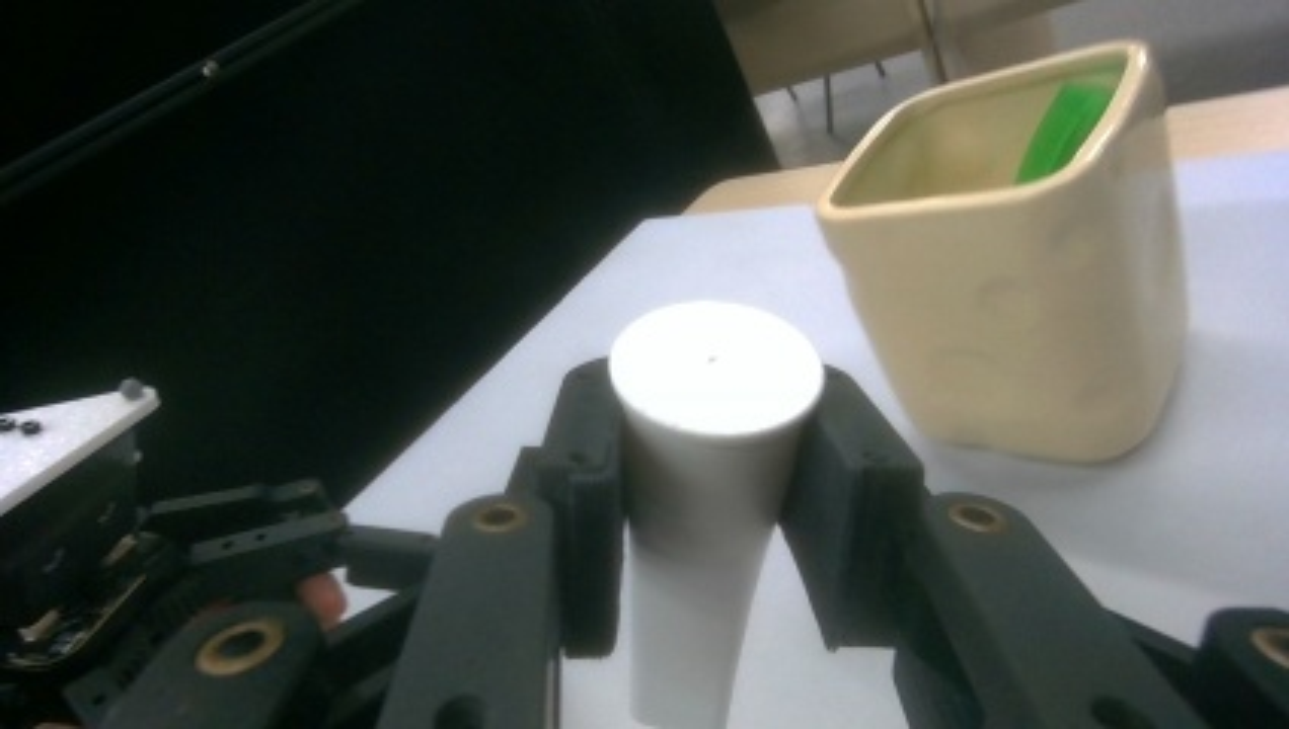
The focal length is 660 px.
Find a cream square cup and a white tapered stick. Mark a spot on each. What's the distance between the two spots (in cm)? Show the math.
Cream square cup: pixel (1019, 287), depth ≈ 18.1 cm
White tapered stick: pixel (706, 502), depth ≈ 8.9 cm
Difference across the image ≈ 10.3 cm
Depth difference = 18.1 − 8.9 = 9.2 cm
Total distance = √(difference across the image² + depth difference²) = √(10.3² + 9.2²) = 13.8 cm
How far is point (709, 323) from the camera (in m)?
0.102
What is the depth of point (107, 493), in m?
0.201
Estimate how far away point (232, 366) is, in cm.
104.4
